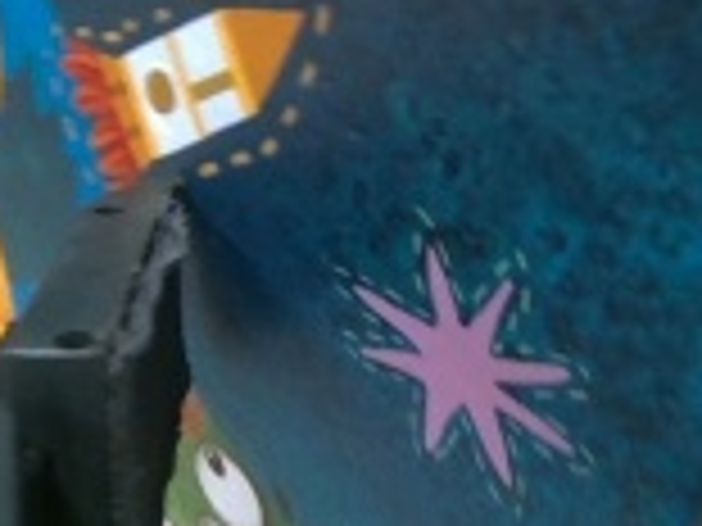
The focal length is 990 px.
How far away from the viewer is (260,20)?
83mm

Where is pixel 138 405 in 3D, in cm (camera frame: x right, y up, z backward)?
(-1.7, -1.1, -7.9)

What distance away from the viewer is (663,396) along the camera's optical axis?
0.073 metres

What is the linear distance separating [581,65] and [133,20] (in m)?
0.048

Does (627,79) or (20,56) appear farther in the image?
(20,56)

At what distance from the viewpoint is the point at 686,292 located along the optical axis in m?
0.069

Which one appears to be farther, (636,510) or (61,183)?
(61,183)

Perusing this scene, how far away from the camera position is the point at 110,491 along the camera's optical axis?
0.247 feet

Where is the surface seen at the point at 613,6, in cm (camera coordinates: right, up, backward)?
(1.7, 1.6, -6.3)

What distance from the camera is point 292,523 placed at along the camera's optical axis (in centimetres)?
11.5

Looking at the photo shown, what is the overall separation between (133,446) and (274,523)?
0.045 metres

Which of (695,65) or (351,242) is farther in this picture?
(351,242)

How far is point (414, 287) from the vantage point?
8.4 cm

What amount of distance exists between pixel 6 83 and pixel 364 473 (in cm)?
7.2

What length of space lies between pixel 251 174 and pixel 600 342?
0.117ft

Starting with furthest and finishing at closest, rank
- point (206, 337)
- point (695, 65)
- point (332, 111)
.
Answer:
1. point (206, 337)
2. point (332, 111)
3. point (695, 65)

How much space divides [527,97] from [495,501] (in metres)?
0.037

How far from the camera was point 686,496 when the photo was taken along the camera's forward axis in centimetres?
7.6

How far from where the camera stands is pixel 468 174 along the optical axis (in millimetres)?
75

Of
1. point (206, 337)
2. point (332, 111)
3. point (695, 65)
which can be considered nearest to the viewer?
point (695, 65)

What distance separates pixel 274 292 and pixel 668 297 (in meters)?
0.040

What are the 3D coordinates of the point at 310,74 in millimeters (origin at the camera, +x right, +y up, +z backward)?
(-4, 16, -82)

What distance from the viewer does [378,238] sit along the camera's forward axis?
8.4cm
